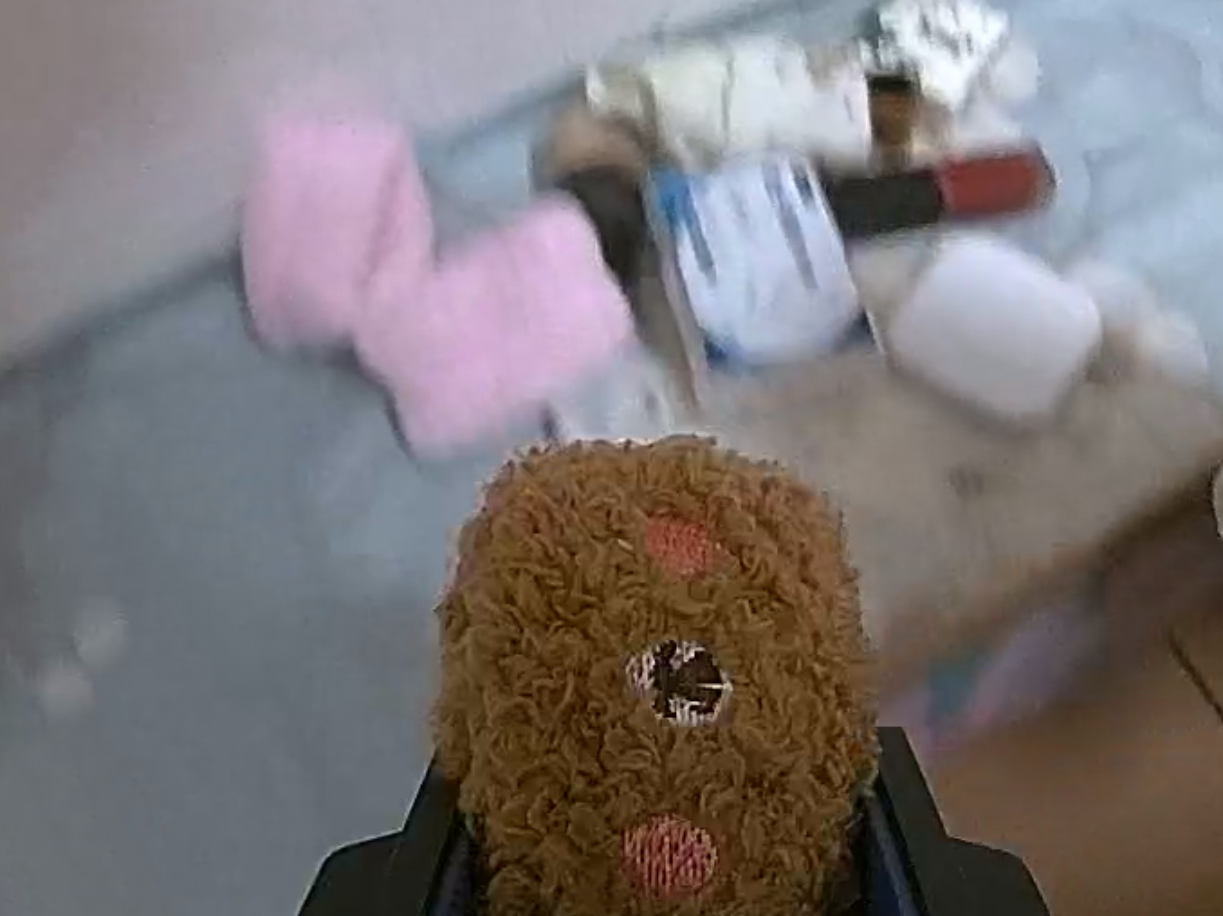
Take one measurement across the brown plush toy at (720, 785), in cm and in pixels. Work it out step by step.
True size ≈ 4.1 cm
Endpoints: (459, 806), (872, 774)
Apparent size = √((872 - 459)² + (806 - 774)²) = 414 px
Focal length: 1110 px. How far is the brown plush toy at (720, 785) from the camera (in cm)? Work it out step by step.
Distance from the camera = focal length · true size / apparent size = 1110 · 4.1 / 414 = 11.0 cm
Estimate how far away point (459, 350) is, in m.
0.348
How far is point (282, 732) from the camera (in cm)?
32.1
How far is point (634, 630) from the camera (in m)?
0.107
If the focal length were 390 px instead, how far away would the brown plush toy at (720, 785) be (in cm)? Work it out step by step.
Distance from the camera = focal length · true size / apparent size = 390 · 4.1 / 414 = 3.9 cm
